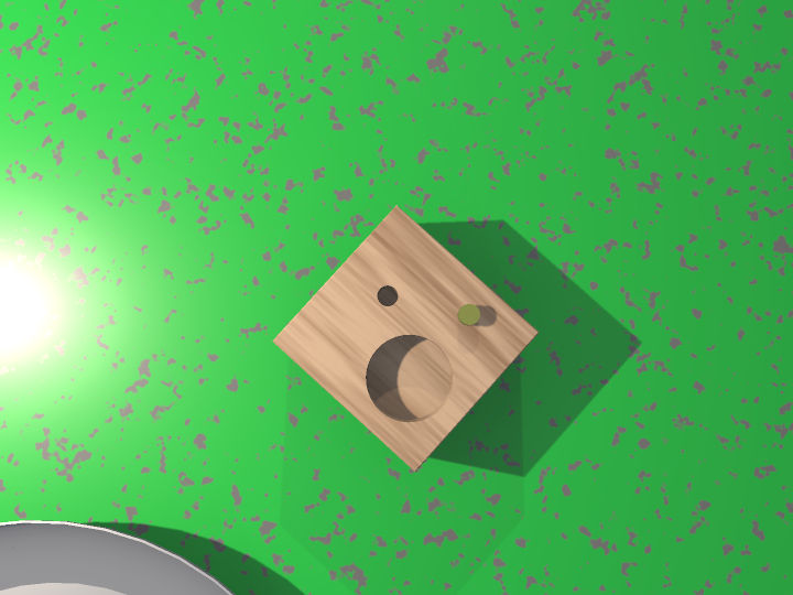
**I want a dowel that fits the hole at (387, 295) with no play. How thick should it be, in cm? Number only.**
1

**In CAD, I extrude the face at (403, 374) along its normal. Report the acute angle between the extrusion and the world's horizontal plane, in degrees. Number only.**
90

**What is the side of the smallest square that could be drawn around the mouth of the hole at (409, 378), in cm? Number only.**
4

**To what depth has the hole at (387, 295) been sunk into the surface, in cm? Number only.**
1

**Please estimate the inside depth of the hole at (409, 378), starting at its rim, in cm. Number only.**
1

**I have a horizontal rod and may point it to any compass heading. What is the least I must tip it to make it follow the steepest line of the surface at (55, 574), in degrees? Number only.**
19

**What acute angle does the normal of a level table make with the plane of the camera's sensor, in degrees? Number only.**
86

